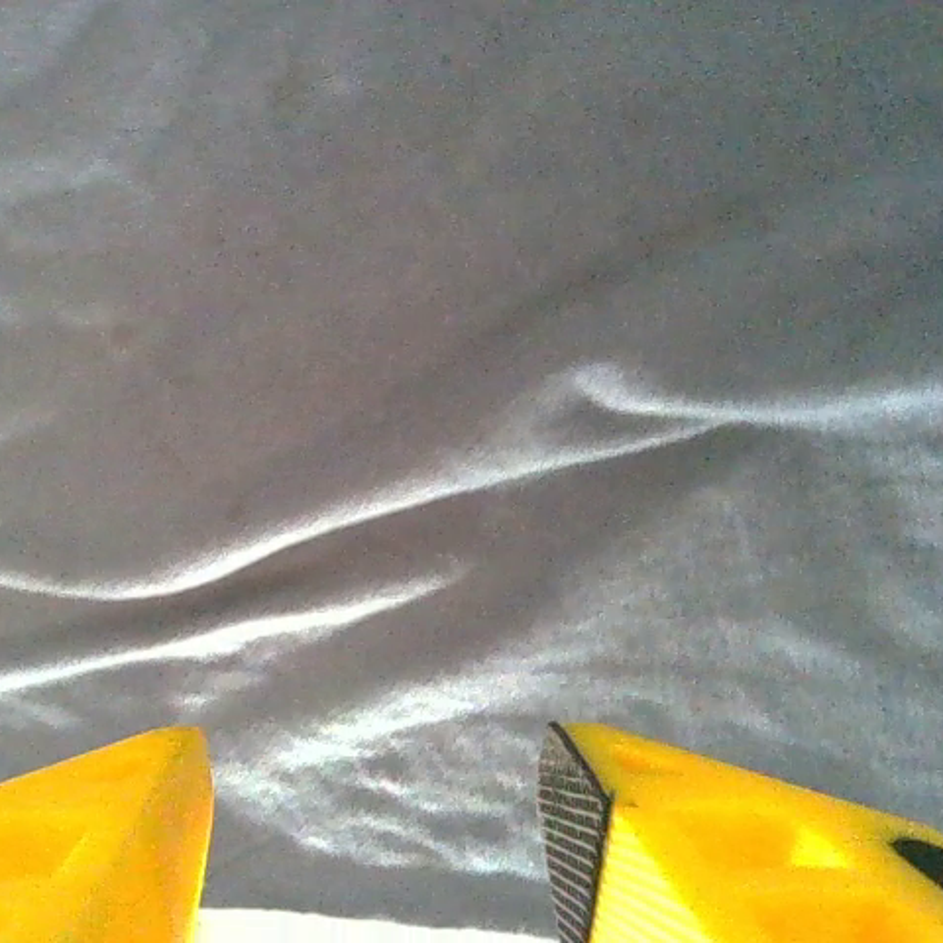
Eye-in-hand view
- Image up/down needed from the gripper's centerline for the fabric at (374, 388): up
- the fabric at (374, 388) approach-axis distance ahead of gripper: 89 millimetres
